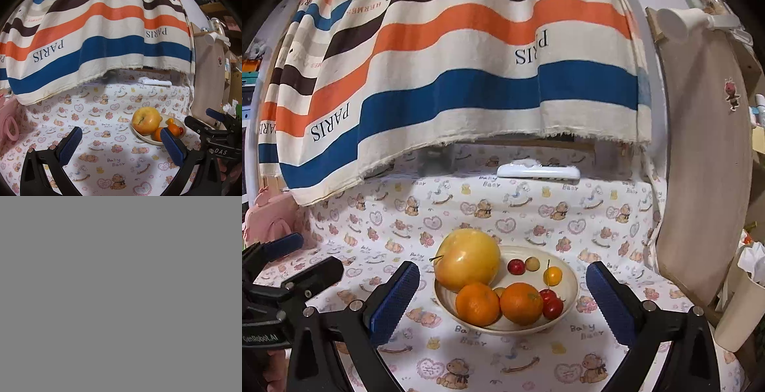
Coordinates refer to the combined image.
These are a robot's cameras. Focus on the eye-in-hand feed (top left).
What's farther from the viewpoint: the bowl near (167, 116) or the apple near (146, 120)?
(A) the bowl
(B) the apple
A
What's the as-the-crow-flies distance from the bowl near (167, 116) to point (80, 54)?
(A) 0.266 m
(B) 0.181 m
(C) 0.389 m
C
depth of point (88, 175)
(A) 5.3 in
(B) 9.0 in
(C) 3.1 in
A
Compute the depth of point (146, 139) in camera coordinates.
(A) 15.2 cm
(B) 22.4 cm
B
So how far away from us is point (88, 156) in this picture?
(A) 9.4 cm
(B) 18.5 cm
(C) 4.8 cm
B
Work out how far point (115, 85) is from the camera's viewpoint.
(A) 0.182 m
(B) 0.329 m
B
